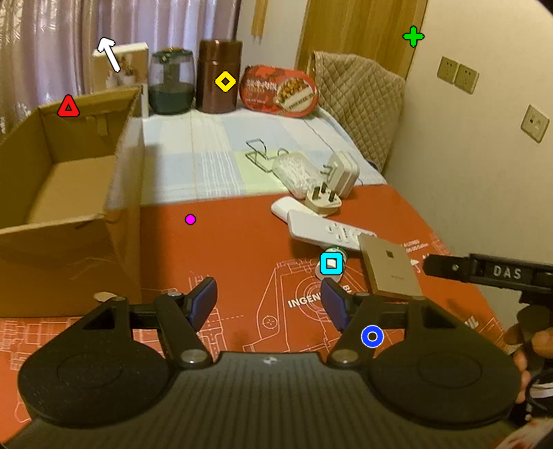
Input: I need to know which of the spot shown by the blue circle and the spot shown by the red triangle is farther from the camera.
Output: the spot shown by the red triangle
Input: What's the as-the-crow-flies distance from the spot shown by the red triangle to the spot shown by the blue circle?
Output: ~52 cm
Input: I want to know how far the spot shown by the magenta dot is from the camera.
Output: ~34 cm
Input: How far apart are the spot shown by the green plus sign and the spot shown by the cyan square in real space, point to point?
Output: ~101 cm
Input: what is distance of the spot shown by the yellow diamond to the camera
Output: ~57 cm
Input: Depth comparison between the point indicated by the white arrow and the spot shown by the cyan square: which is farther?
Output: the point indicated by the white arrow
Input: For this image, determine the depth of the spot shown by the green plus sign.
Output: ~70 cm
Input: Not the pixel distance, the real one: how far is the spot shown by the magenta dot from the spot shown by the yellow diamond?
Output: ~41 cm
